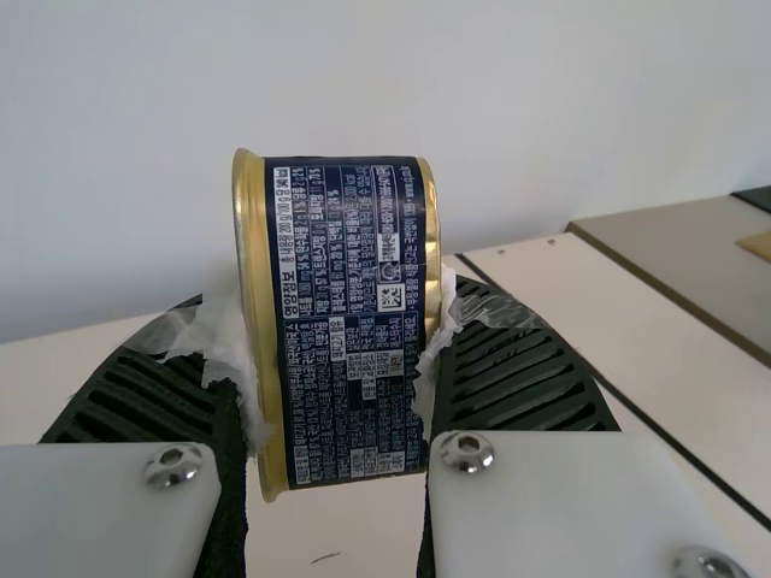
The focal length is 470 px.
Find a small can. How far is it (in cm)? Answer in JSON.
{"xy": [339, 234], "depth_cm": 10.6}
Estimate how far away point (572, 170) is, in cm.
80.8
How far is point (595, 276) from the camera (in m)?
0.813
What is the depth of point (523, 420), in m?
0.083
